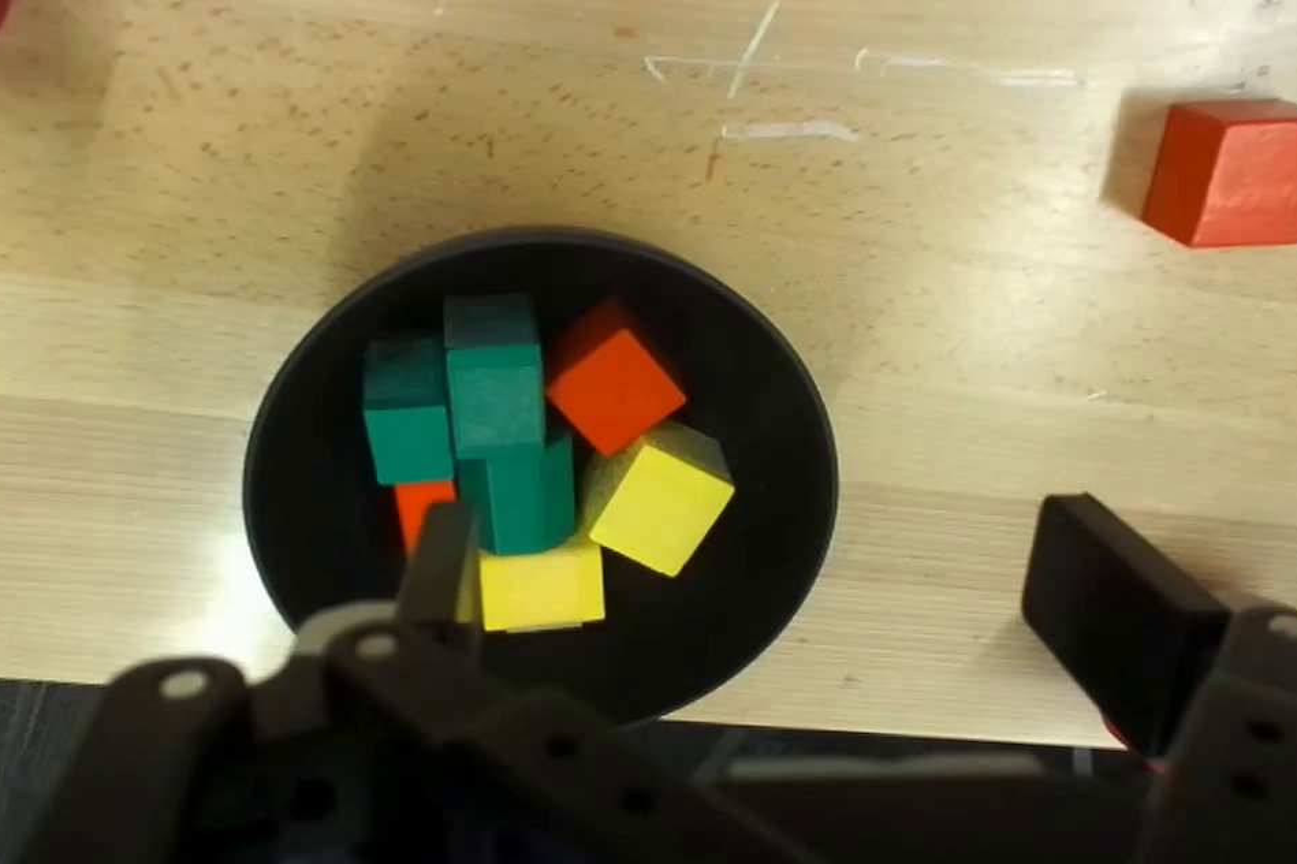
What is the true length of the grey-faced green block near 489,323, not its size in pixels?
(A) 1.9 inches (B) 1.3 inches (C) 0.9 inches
(A) 1.9 inches
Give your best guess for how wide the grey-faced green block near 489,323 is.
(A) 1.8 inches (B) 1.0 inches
(B) 1.0 inches
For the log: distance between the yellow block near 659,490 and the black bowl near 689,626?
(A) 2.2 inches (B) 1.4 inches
(A) 2.2 inches
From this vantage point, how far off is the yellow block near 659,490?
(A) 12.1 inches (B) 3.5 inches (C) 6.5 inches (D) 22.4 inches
(A) 12.1 inches
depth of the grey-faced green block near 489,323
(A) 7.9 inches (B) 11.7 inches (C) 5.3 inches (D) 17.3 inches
(B) 11.7 inches
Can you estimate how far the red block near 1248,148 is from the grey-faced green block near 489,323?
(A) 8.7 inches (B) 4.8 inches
(A) 8.7 inches
